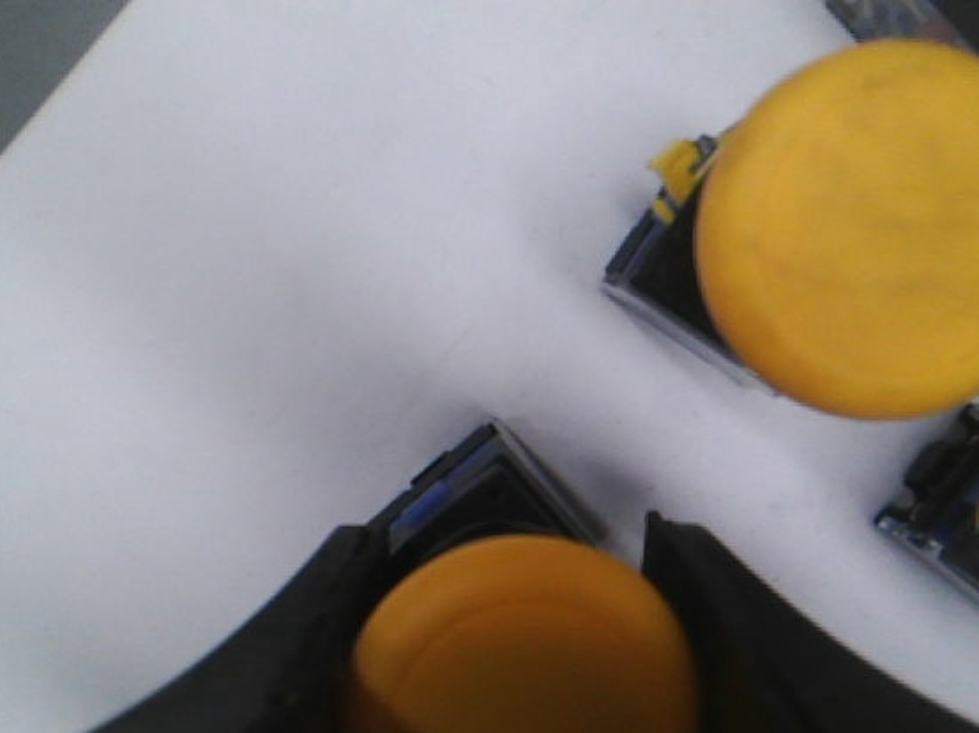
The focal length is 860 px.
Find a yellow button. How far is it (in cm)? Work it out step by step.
Position in the image: (886, 228)
Edge pixels: (886, 41), (886, 415)
Size in the image = 415 - 41 = 374 px
Real size ~ 3.7 cm
Depth = focal length * real size / size in the image = 860 * 3.7 / 374 = 8.5 cm
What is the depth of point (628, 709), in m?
0.091
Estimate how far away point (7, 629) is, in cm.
16.3
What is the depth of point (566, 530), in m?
0.136
